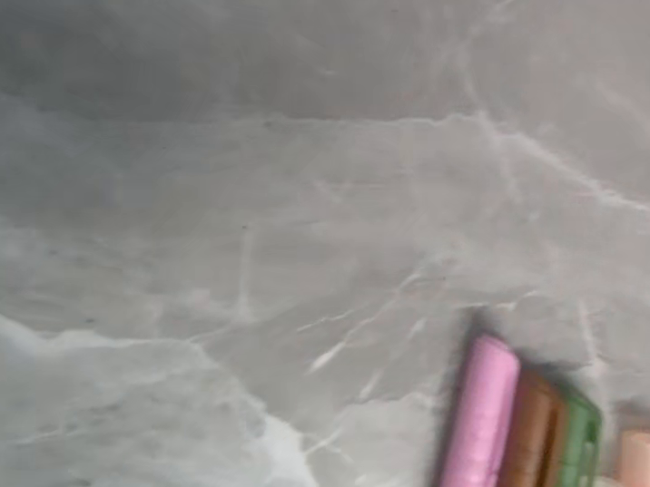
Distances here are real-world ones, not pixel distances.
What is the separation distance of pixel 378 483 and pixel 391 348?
38mm

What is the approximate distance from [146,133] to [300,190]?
0.137 ft

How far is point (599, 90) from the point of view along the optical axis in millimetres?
185

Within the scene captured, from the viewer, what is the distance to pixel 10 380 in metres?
0.178

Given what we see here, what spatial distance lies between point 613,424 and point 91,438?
0.156 meters

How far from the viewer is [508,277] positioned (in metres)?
0.187

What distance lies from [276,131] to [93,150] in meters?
0.045

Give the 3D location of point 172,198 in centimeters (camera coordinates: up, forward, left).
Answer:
(1.2, 17.8, 3.9)

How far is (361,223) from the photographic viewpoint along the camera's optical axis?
18.2 centimetres

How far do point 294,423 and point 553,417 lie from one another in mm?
77

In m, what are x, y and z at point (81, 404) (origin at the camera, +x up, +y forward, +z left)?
(-0.038, 0.180, 0.060)

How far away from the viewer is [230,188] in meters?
0.178

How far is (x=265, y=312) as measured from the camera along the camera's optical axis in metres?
0.182

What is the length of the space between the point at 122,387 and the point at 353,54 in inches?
4.14

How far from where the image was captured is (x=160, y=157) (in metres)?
0.177

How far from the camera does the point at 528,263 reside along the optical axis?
0.613 feet

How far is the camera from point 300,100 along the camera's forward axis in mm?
178

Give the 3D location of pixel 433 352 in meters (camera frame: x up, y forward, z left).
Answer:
(-0.031, 0.186, -0.034)
